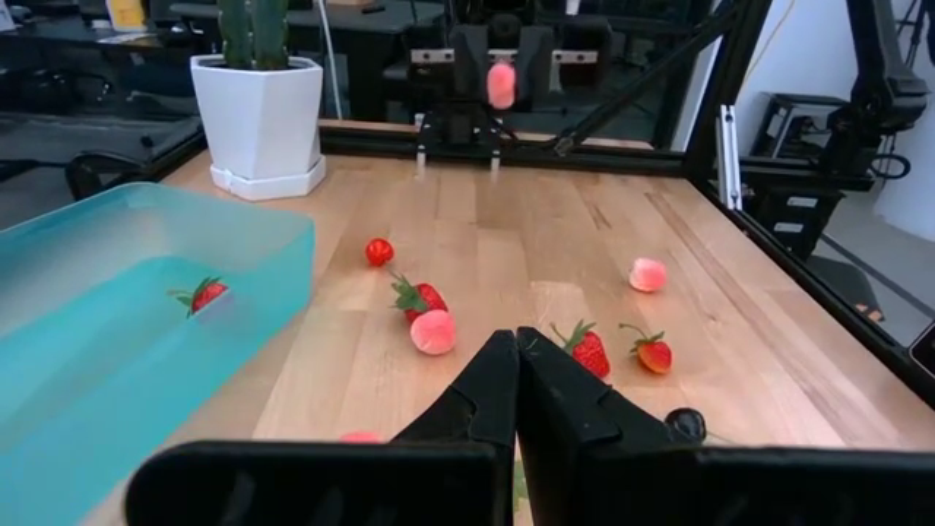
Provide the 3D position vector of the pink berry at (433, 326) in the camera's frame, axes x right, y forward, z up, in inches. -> (-1.1, 13.5, -1.7)
